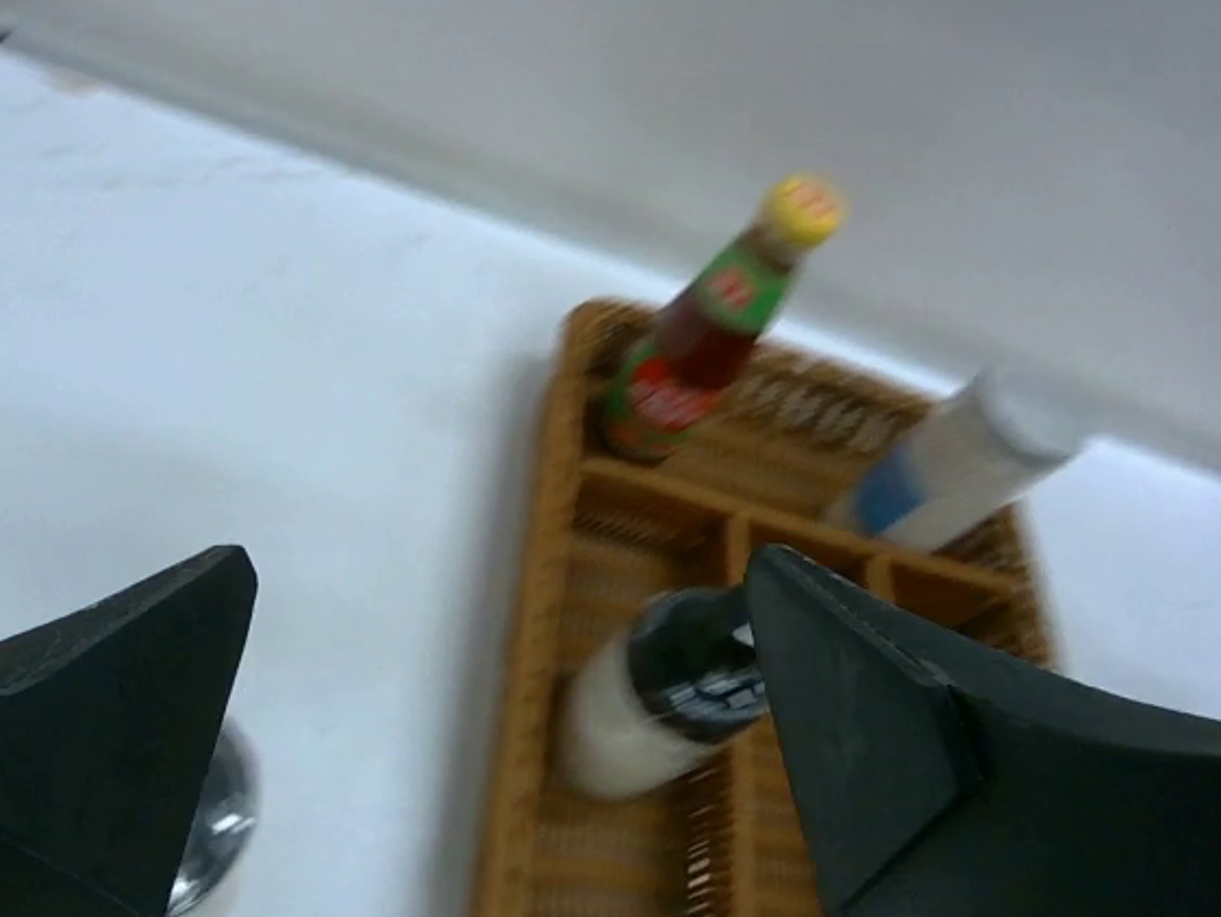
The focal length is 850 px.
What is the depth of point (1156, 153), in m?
0.52
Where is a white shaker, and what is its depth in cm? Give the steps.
Pixel: (952, 461)
Opposite edges: (862, 533), (1072, 382)
Apparent span = sqrt((1072 - 862)^2 + (533 - 382)^2) = 259 px
Real span ≈ 12.7 cm
Distance from the camera = focal length * real span / apparent span = 850 * 12.7 / 259 = 41.7 cm
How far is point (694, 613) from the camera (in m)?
0.32
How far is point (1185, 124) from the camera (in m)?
0.50
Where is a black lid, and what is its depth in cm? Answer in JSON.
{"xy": [681, 689], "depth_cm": 31.0}
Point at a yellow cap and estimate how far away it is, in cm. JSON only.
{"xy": [802, 211], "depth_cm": 35.8}
